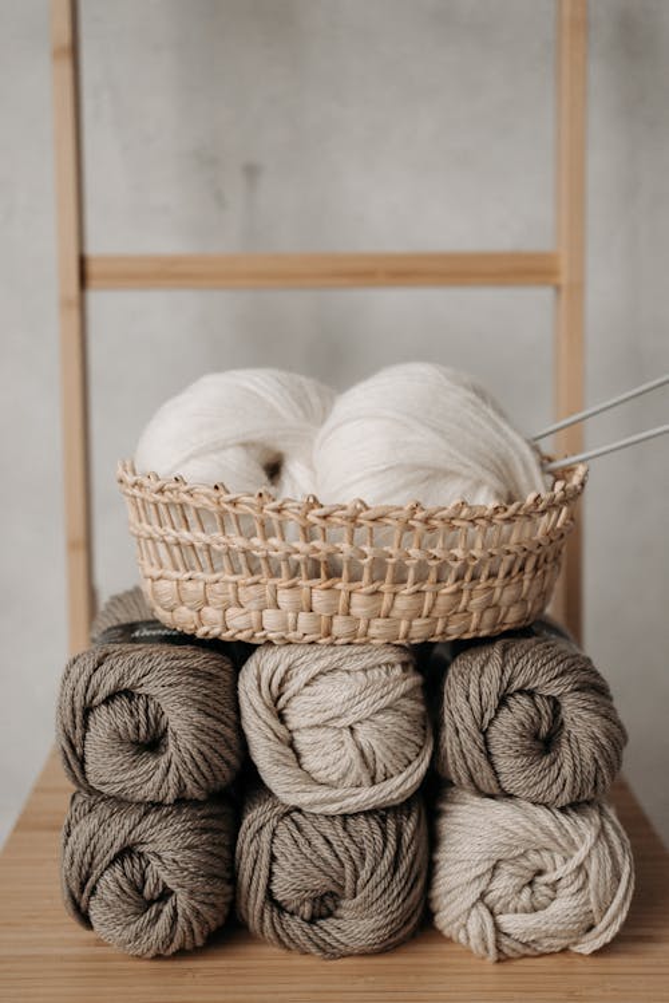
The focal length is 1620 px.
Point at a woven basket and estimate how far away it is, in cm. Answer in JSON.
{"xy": [343, 563], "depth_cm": 62.3}
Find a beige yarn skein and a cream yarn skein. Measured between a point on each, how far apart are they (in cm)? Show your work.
Beige yarn skein: pixel (529, 876), depth ≈ 62.9 cm
Cream yarn skein: pixel (422, 443), depth ≈ 62.9 cm
Gap in the image plane ≈ 17.3 cm
Depth gap = 62.9 - 62.9 = 0.0 cm
Total distance = √(gap in the image plane² + depth gap²) = √(17.3² + 0.0²) = 17.3 cm
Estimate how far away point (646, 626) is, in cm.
98.3
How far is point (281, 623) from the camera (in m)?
0.634
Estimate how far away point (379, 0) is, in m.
0.905
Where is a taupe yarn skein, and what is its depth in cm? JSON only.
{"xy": [150, 717], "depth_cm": 62.8}
